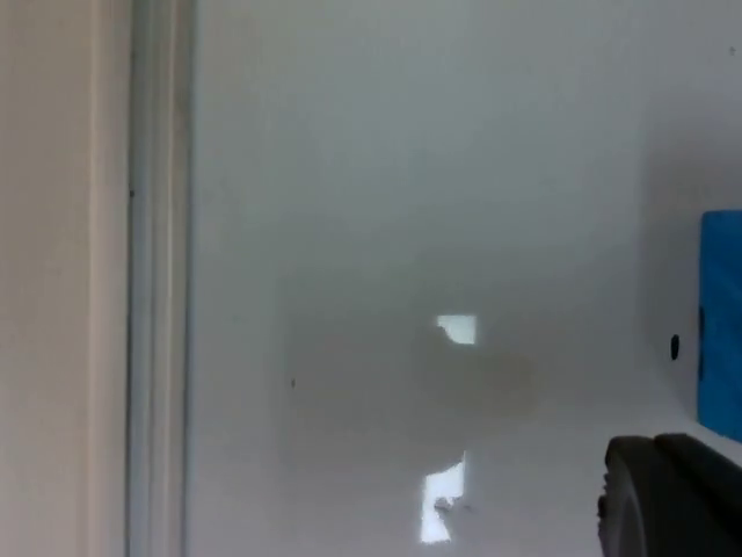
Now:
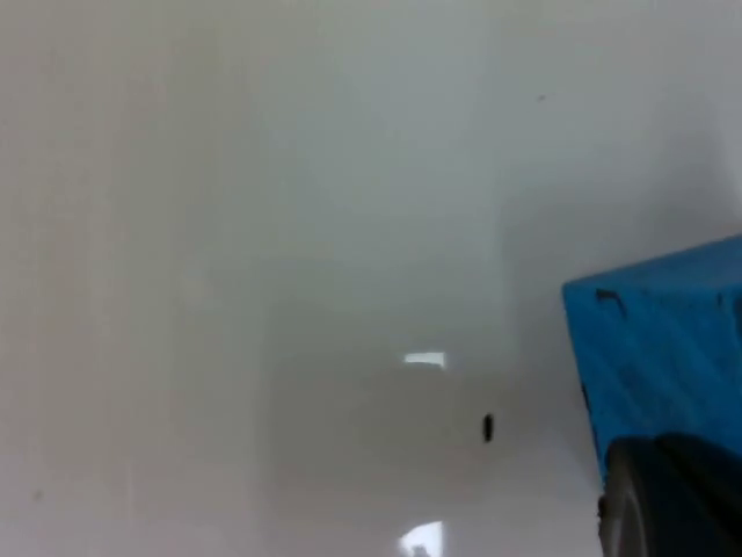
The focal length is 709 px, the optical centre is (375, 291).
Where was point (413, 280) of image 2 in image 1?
[616, 210]
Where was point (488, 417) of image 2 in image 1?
[675, 336]
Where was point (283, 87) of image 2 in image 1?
[512, 22]
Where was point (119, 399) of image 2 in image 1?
[361, 307]
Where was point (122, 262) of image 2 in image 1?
[367, 183]
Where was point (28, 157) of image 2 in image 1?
[292, 81]
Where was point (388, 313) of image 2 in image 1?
[592, 241]
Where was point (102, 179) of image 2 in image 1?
[353, 104]
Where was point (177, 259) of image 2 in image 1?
[414, 182]
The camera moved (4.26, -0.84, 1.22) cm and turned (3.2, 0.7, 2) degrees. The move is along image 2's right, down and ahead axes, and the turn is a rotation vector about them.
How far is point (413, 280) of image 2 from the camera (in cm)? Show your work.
Match in image 1: (616, 210)
Lens distortion: small
With the camera's turn undone = (616, 210) rotated by (-3.2, -0.7, -2) degrees = (603, 242)
Shift in x = 603 - 413 = 190 px
Pixels from centre = 603 - 375 = 228 px
Depth = (focal length × move right - pixels from centre × move ahead) / shift = (709 × 4.26 - 228 × 1.22) / 190 = (3020.34 - 278.16) / 190 = 2742.18 / 190 = 14.4 cm
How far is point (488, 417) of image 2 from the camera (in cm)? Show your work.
Match in image 1: (675, 336)
Lens distortion: small
With the camera's turn undone = (675, 336) rotated by (-3.2, -0.7, -2) degrees = (668, 365)
Shift in x = 668 - 488 = 180 px
Pixels from centre = 668 - 375 = 293 px
Depth = (focal length × move right - pixels from centre × move ahead) / shift = (709 × 4.26 - 293 × 1.22) / 180 = (3020.34 - 357.46) / 180 = 2662.88 / 180 = 14.8 cm
